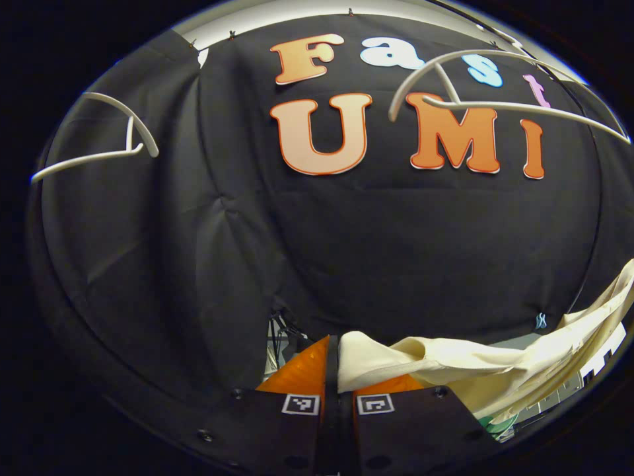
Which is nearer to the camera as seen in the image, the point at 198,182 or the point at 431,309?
the point at 198,182

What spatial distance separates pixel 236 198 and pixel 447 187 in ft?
2.414

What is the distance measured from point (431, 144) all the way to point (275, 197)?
0.575m

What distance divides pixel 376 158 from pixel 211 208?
0.575 meters

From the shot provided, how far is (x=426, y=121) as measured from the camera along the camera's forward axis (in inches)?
20.39

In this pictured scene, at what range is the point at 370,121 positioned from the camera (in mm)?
572

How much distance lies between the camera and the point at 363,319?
0.914 meters

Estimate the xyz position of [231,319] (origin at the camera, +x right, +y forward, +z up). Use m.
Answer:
(-0.323, 0.683, -0.336)

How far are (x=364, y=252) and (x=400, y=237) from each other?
146mm

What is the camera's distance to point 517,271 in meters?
0.565

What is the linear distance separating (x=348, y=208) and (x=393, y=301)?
1.665 ft

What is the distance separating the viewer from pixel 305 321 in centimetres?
96.4

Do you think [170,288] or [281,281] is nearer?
[170,288]

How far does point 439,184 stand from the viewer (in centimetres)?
61.3

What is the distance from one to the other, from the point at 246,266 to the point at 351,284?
42.3cm

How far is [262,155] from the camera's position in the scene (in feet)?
2.226

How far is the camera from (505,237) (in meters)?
0.555

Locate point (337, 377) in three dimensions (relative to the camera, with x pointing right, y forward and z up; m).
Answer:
(0.008, 0.085, -0.080)

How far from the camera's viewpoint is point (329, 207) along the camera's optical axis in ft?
2.350

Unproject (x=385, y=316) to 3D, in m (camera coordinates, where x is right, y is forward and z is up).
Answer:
(0.312, 0.887, -0.417)
